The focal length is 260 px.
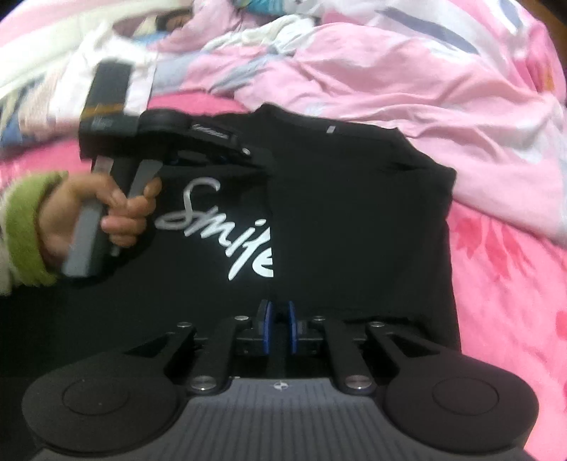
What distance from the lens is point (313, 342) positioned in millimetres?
90

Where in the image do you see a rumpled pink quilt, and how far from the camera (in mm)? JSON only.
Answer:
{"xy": [408, 71], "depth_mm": 330}

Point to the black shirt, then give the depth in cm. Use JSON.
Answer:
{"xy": [354, 220], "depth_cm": 24.2}

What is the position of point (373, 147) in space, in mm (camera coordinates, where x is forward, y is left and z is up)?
(317, -119, 126)

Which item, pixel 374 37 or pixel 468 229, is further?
pixel 374 37

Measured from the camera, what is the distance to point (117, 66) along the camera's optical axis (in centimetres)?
14.8

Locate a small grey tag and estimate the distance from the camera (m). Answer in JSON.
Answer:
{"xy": [330, 129], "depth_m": 0.348}

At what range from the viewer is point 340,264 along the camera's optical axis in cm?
20.7

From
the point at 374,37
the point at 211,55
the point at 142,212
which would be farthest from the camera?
the point at 211,55

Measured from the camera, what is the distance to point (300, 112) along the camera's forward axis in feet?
1.247

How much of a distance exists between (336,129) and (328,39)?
0.832 ft

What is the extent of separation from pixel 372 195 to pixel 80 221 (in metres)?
0.282

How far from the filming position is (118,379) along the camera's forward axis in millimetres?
52

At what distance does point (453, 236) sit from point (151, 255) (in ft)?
1.001

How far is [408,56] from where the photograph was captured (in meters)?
0.319

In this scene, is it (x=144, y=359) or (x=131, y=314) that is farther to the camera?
(x=131, y=314)

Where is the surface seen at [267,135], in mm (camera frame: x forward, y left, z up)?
(352, 21, 153)

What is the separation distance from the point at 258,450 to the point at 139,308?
178 millimetres

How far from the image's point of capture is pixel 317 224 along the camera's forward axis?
9.38 inches

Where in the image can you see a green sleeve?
(25, 227)

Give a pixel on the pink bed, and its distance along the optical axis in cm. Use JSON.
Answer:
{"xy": [503, 270], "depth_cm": 21.4}

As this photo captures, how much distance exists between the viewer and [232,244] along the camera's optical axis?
0.226m
